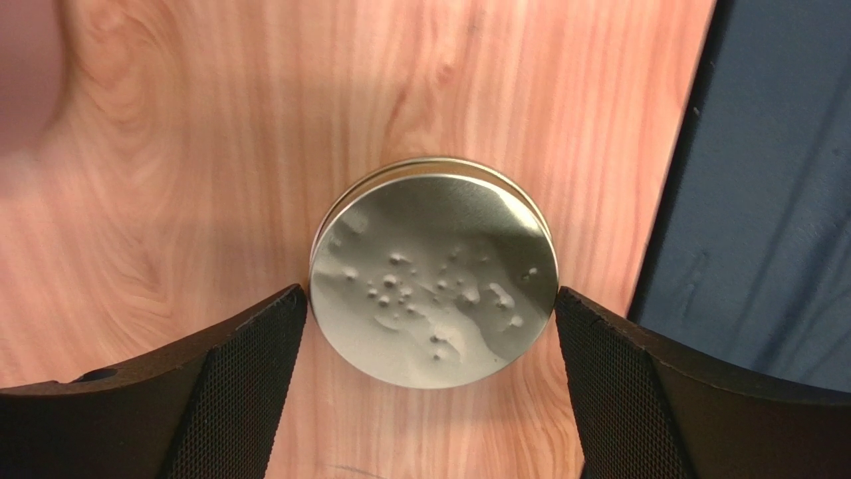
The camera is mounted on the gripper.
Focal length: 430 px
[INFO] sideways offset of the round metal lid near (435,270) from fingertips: Right by 0.2 centimeters
